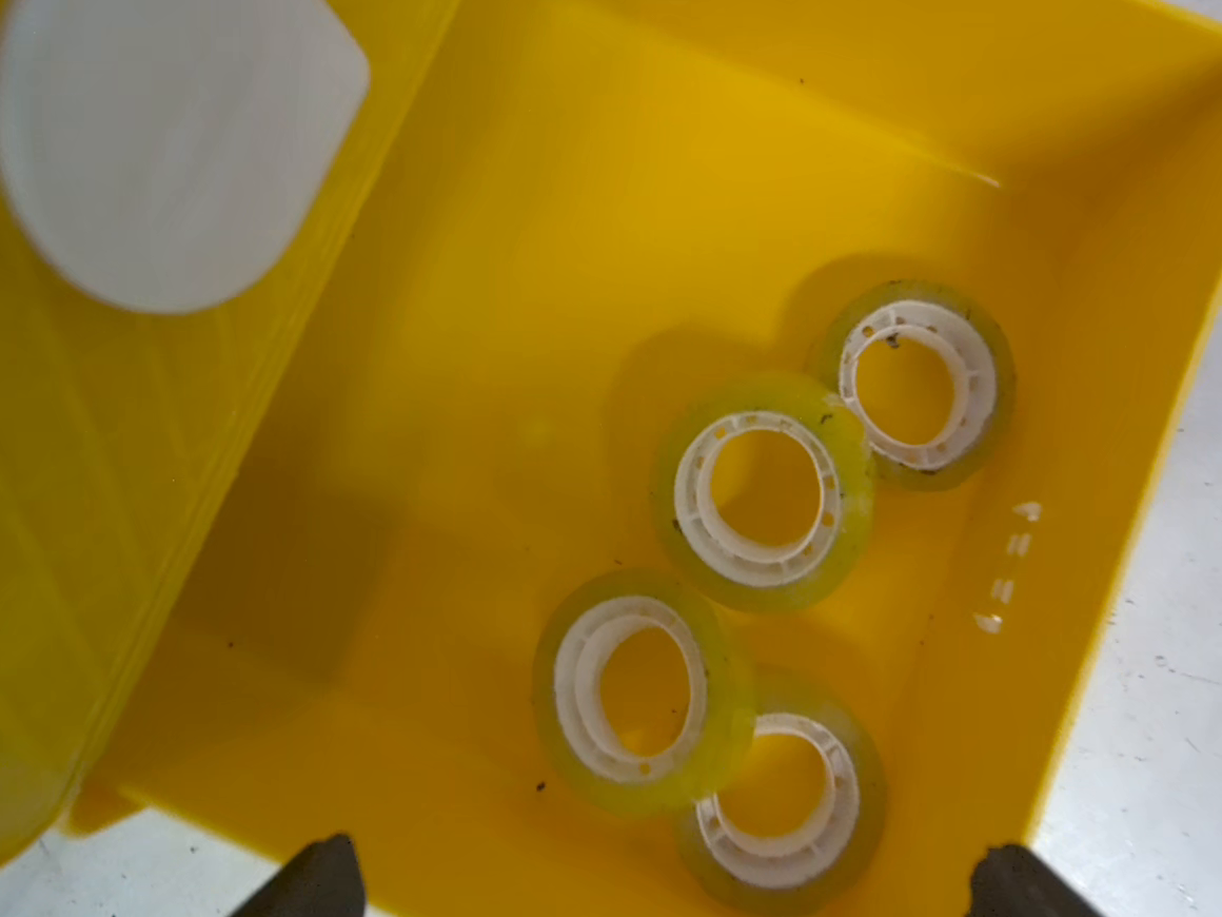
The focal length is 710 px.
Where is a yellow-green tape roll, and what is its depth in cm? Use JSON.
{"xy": [631, 603], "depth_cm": 15.5}
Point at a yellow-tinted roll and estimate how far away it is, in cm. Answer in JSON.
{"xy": [765, 875], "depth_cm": 15.8}
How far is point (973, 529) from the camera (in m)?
0.17
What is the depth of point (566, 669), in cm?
15.5
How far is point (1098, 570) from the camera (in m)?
0.11
